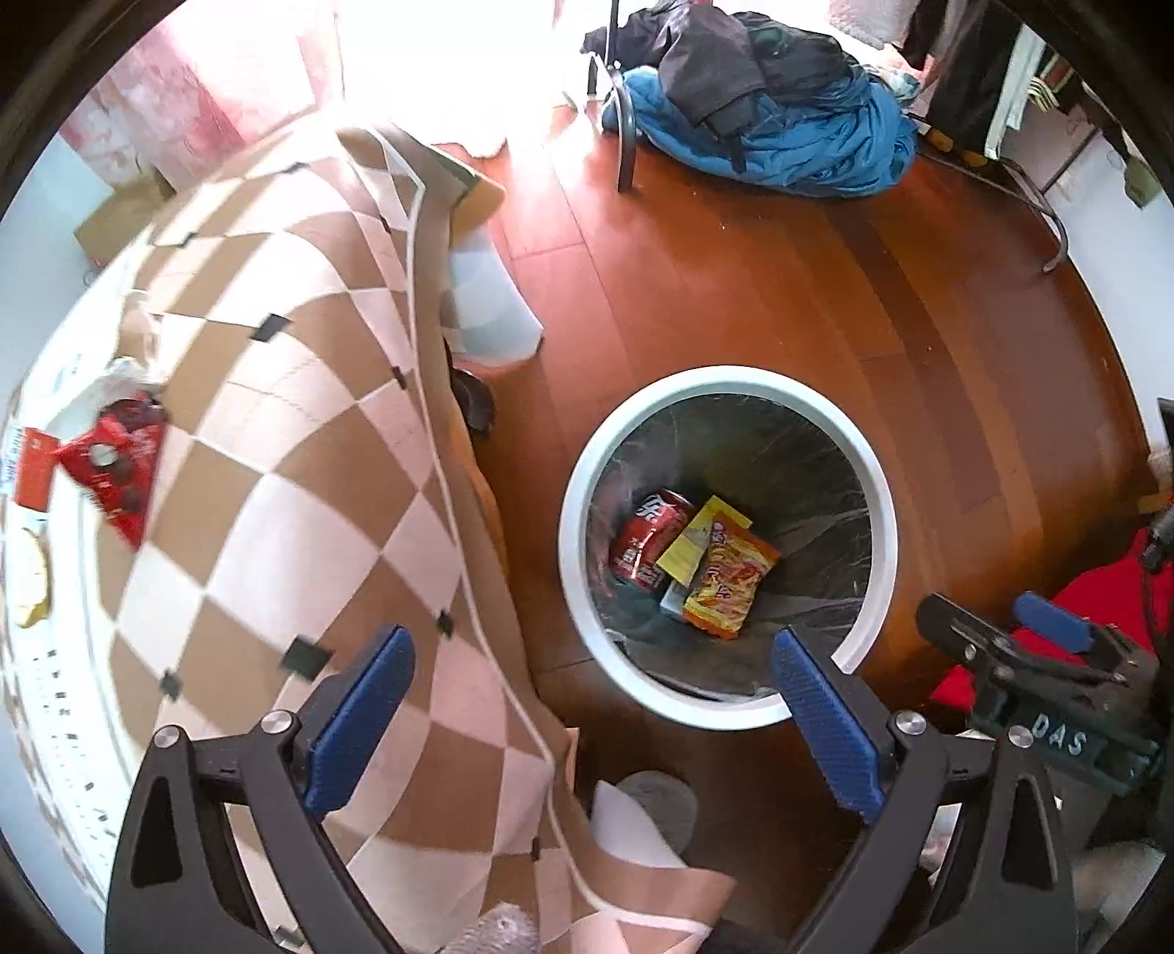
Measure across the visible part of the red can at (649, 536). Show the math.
Real span ≈ 10.9 cm
Edge pixels: (629, 581), (670, 491)
Span in the image = sqrt((670 - 629)^2 + (581 - 491)^2) = 99 px
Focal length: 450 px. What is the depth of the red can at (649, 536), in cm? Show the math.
Distance = focal length * real span / span in the image = 450 * 10.9 / 99 = 49.5 cm
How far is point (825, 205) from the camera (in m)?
0.675
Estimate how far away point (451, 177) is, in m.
0.299
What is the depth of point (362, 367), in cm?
16.7
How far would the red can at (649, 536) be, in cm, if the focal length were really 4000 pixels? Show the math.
Distance = focal length * real span / span in the image = 4000 * 10.9 / 99 = 440.4 cm
